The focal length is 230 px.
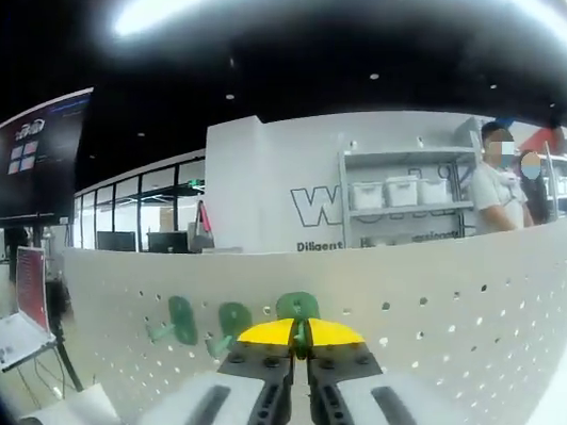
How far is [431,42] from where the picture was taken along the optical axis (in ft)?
4.519

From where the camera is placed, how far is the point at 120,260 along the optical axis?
179 mm

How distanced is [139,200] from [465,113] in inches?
239.50

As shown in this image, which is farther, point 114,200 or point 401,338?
point 114,200

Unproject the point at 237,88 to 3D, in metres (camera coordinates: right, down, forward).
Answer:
(-0.571, -1.467, 2.362)

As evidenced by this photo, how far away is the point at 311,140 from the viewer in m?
2.721

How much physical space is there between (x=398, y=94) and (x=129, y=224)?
542.3 cm

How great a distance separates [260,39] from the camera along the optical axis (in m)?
1.671

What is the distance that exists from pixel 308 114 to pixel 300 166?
0.810 metres

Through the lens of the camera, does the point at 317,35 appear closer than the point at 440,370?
No

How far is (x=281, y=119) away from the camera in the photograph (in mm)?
2994

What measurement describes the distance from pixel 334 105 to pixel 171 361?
3042 mm

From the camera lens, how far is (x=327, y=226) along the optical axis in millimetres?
2601

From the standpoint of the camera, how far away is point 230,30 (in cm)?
151.8

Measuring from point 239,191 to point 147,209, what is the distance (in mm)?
2596

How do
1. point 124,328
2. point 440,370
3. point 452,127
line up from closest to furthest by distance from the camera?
point 440,370 < point 124,328 < point 452,127

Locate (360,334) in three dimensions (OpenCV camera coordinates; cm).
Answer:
(4.9, 8.0, 12.5)

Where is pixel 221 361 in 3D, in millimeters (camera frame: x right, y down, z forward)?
(-52, 119, 147)

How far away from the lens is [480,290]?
0.347 ft

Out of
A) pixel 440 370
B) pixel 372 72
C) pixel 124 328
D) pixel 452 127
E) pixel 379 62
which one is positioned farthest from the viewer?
pixel 452 127

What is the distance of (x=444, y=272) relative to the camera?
0.376 feet

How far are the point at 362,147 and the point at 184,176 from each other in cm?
303.1

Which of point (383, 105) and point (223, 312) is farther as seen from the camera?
point (383, 105)
